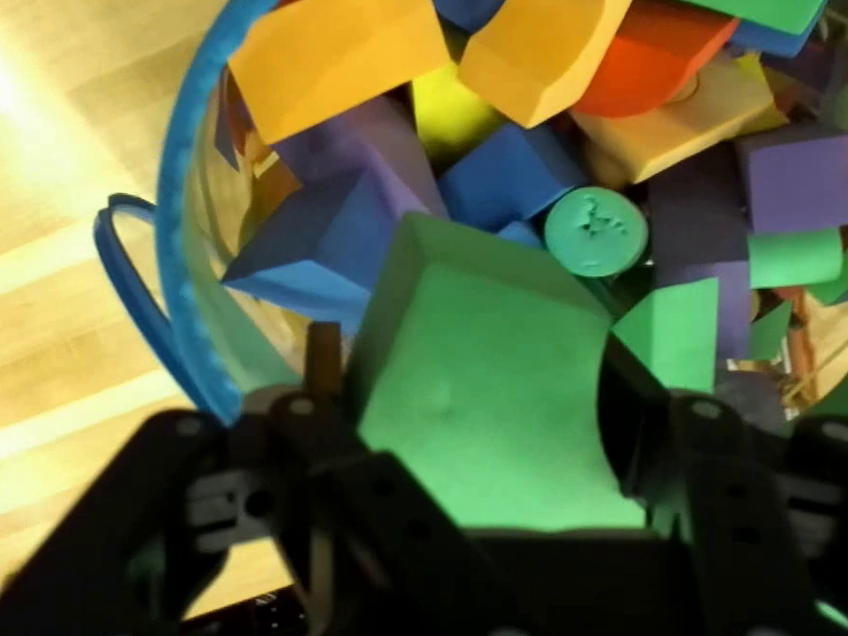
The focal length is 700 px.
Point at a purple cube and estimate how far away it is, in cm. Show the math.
Position in the image: (798, 180)
Edges: (790, 123), (810, 231)
Apparent size = sqrt((810 - 790)^2 + (231 - 123)^2) = 110 px
True size: about 4.5 cm
Distance = focal length * true size / apparent size = 700 * 4.5 / 110 = 28.6 cm
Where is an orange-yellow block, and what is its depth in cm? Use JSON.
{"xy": [337, 60], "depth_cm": 23.0}
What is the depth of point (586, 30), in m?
0.254
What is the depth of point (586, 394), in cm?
13.7
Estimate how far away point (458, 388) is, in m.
0.136
